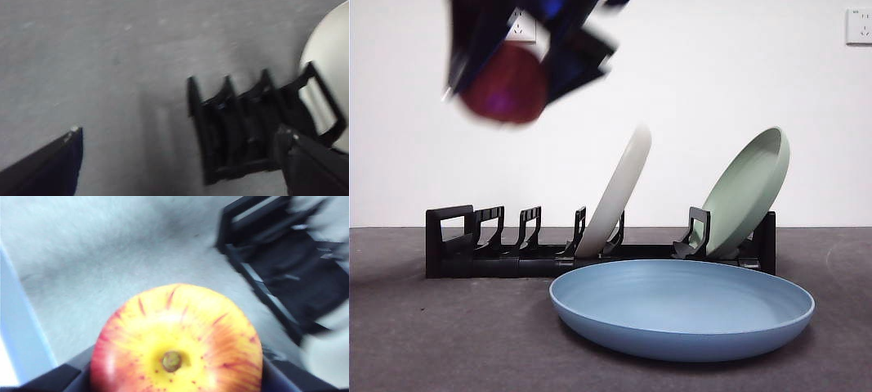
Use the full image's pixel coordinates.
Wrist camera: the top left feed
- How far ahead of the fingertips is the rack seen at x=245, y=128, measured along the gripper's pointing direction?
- 31.2 cm
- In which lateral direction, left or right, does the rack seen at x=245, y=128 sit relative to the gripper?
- right
